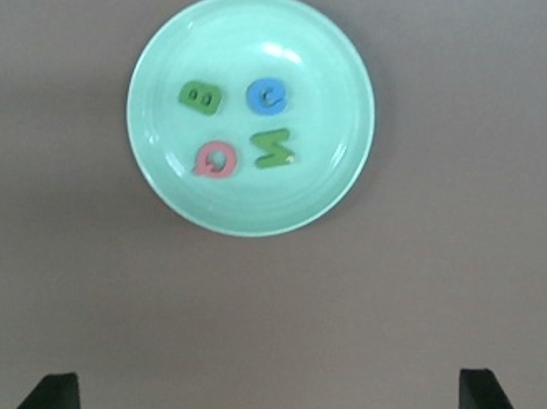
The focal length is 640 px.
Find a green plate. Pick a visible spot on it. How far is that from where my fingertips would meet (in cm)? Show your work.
Where the fingertips would meet: at (269, 381), depth ≈ 16.4 cm
Green plate: at (251, 100), depth ≈ 53.0 cm
Forward = object depth − fingertip depth = 53.0 − 16.4 = 36.6 cm
Right of the fingertips ≈ -3.9 cm
Down from the fingertips ≈ -9.9 cm
Distance = √(forward² + right² + down²) = √(36.6² + (-3.9)² + (-9.9)²) = 38.1 cm
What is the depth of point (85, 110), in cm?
54.0
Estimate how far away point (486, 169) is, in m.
0.548
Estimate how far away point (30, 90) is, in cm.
53.6
